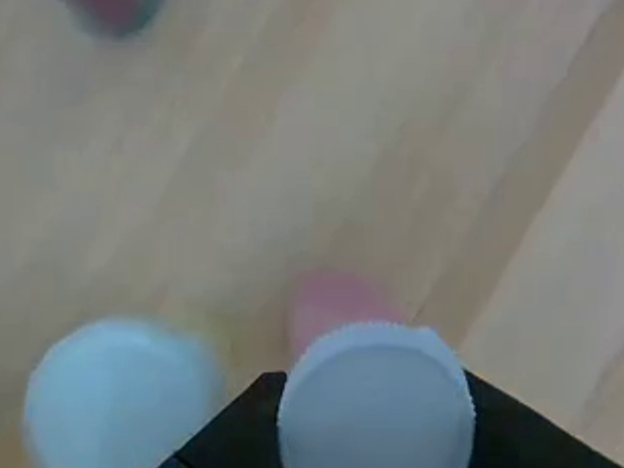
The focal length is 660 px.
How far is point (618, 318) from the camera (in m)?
0.201
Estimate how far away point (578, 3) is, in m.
0.151
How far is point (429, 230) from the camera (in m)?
0.153
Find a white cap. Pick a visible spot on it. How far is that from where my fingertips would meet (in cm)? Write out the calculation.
Where the fingertips would meet: pixel (358, 402), depth: about 11.0 cm
White cap: pixel (377, 422), depth: about 8.3 cm
Forward = object depth - fingertip depth = 8.3 - 11.0 = -2.7 cm
Right of the fingertips: about 0.0 cm
Down from the fingertips: about -0.2 cm
Straight-line distance = sqrt(forward^2 + right^2 + down^2) = sqrt((-2.7)^2 + 0.0^2 + (-0.2)^2) = 2.7 cm
